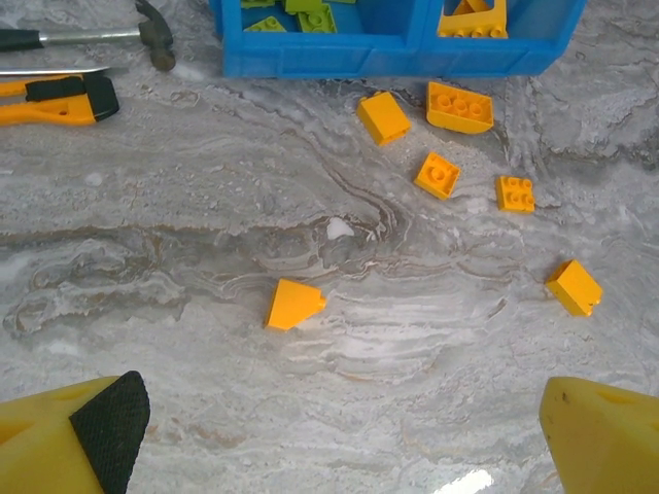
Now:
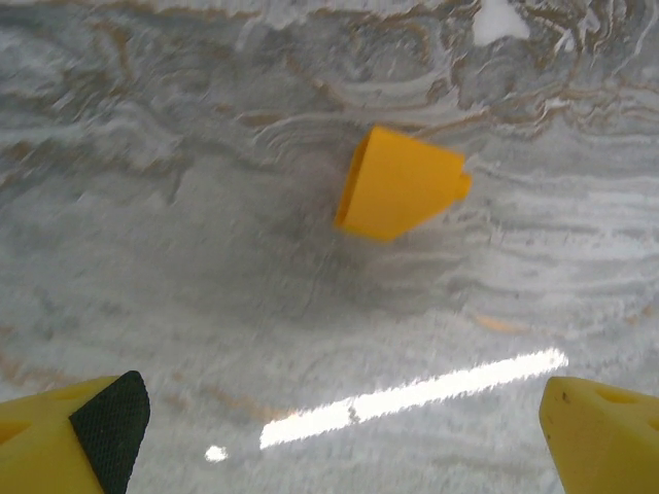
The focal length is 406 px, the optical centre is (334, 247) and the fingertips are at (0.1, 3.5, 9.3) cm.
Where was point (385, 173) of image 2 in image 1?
[287, 298]
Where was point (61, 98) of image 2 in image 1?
[123, 270]
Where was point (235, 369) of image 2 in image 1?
[209, 414]
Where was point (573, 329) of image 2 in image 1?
[396, 378]
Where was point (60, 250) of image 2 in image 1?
[114, 349]
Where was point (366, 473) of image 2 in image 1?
[288, 476]
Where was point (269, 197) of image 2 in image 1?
[230, 315]
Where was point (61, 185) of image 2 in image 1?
[119, 314]
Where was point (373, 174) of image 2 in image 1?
[281, 299]
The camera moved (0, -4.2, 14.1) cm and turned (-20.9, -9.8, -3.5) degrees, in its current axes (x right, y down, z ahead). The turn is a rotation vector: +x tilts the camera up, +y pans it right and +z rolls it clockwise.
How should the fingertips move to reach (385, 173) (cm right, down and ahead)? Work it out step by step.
In image 1: (287, 298)
Lens distortion: small, but the point shifts too little to triangulate reliably
Depth by eye ≈ 11.5 cm
Right of the camera = (x − centre x) × depth / focal length = (385 − 334) × 11.5 / 406 = 1.4 cm
Down from the camera = (y − centre y) × depth / focal length = (173 − 247) × 11.5 / 406 = -2.1 cm
From the fingertips = (right, down, depth) − fingertips = (1.4, -2.1, 11.5) − (0.1, 3.5, 9.3) = (1.3, -5.6, 2.2) cm
Is that point where the fingertips would close? no
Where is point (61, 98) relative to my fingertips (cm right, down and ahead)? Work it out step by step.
In image 1: (123, 270)
Lens distortion: small
Without the rotation = (123, 270) rotated by (20.9, 9.8, 3.5) degrees = (201, 110)
Shift in x = 201 − 61 = 140 px
Pixels from centre = 201 − 334 = -133 px
Depth = (focal length × move right − pixels from centre × move ahead) / shift = (406 × 0 − (-133) × 14.1) / 140 = (0 − (-1875.3)) / 140 = 1875.3 / 140 = 13.4 cm
Right of the camera ≈ -9.2 cm
Down from the camera ≈ -5.0 cm
From the fingertips = (right, down, depth) − fingertips = (-9.2, -5.0, 13.4) − (0.1, 3.5, 9.3) = (-9.3, -8.5, 4.1) cm
Is that point where the fingertips would close? no
